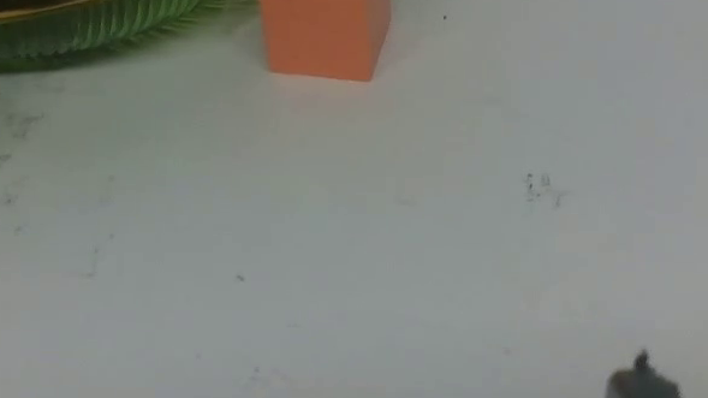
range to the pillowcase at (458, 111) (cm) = Not in view
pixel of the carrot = Can't see any carrot
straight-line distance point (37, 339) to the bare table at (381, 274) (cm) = 9.5
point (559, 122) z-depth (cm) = 34.2
